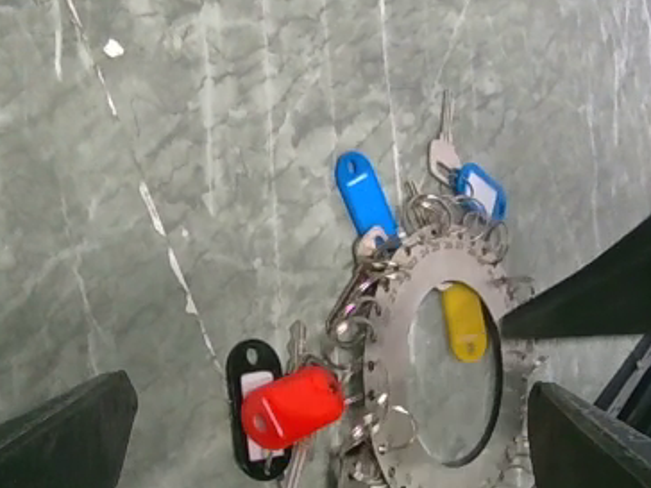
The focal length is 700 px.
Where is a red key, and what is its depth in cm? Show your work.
Location: (290, 408)
Edge pixels: (278, 378), (306, 434)
Span in pixels = √((306 − 278)² + (434 − 378)²) = 63 px
True span ≈ 2.1 cm
Depth = focal length × true span / span in pixels = 700 × 2.1 / 63 = 23.3 cm
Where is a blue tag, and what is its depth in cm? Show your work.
Location: (358, 181)
Edge pixels: (345, 153), (376, 225)
Span in pixels = √((376 − 345)² + (225 − 153)²) = 78 px
True span ≈ 3.3 cm
Depth = focal length × true span / span in pixels = 700 × 3.3 / 78 = 29.6 cm
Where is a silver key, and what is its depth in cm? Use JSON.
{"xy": [440, 152], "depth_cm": 34.8}
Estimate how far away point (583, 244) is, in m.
0.46
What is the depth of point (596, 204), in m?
0.49
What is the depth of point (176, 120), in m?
0.23
